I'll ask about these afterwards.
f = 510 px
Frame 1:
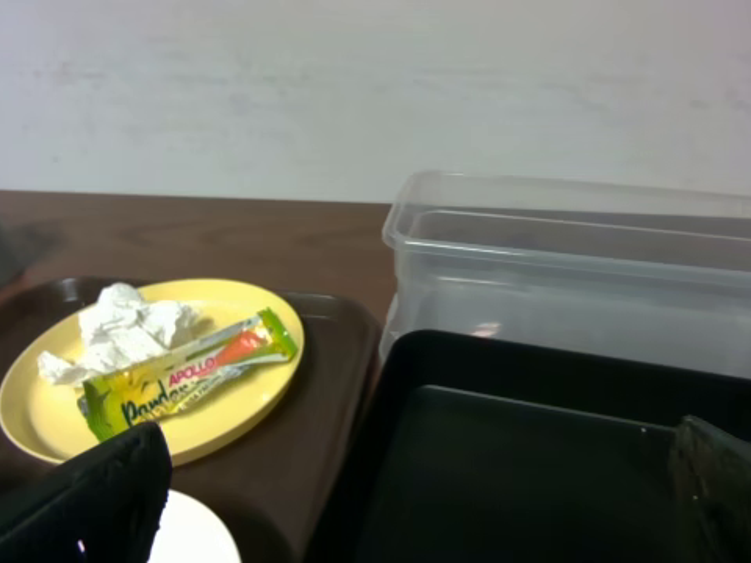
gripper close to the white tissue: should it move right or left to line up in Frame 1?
Left
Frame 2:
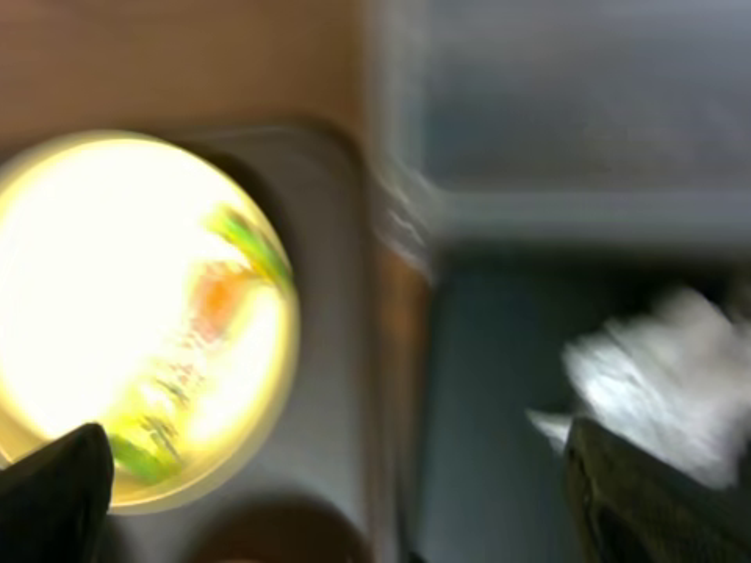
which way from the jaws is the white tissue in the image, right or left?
Right
